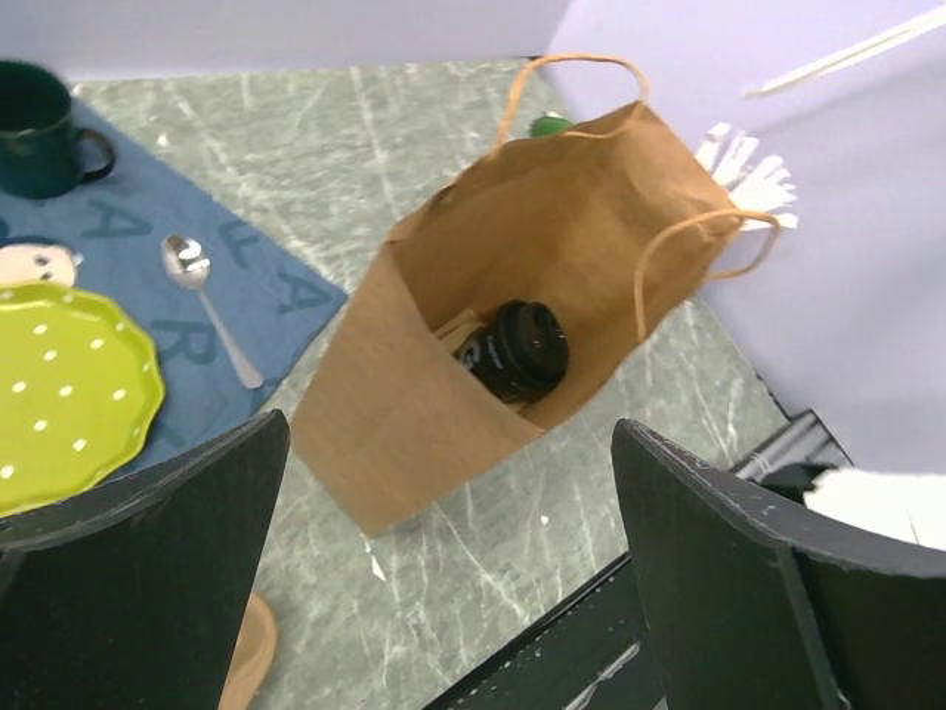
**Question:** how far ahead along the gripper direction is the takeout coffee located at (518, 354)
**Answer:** ~24.8 cm

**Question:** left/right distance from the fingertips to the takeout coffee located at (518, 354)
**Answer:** 4.4 cm to the right

